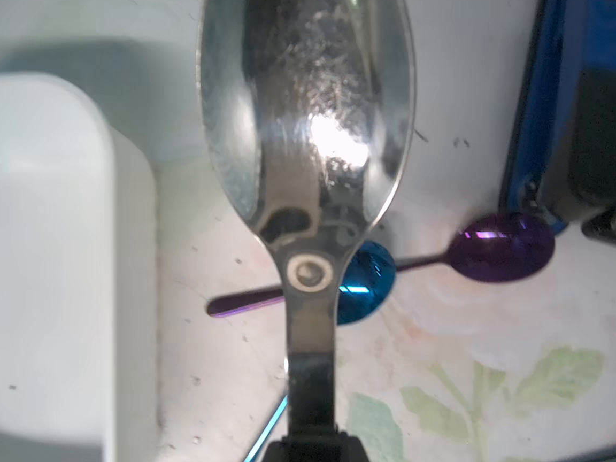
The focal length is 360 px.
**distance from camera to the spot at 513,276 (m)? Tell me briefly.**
Maybe 0.209 m.

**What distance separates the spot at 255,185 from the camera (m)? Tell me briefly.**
Maybe 0.084 m.

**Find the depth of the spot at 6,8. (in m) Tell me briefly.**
About 0.273 m.

